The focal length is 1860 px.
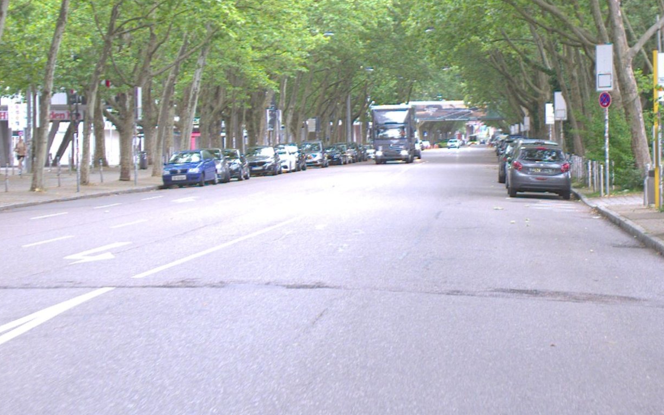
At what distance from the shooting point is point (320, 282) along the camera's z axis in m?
18.7

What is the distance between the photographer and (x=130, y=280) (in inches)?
760

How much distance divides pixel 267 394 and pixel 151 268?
34.7 feet

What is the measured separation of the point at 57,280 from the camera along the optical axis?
19652mm

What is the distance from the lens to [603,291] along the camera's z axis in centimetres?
1933

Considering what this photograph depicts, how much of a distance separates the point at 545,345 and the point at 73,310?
4237 mm

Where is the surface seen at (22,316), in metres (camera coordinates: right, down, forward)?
(-2.55, 0.90, 15.35)

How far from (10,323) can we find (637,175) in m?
37.4

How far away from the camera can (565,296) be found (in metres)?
18.4

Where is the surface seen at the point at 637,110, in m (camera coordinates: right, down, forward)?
(9.31, -2.95, 57.11)

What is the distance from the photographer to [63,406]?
10.3 metres

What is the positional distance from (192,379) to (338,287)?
687 cm

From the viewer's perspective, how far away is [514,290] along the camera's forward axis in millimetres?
18938

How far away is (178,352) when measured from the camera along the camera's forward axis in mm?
12810

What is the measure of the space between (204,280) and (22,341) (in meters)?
5.94

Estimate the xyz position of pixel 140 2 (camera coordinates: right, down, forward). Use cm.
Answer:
(-671, -712, 6509)

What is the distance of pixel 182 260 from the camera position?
891 inches

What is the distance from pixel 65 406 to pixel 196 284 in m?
8.38
